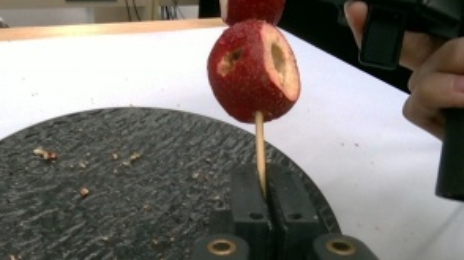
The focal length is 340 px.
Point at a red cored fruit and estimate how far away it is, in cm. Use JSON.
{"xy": [251, 66], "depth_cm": 9.1}
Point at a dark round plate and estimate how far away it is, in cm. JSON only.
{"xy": [24, 246], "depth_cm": 16.2}
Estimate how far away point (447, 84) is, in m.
0.132
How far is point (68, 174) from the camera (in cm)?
20.4
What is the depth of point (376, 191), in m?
0.271
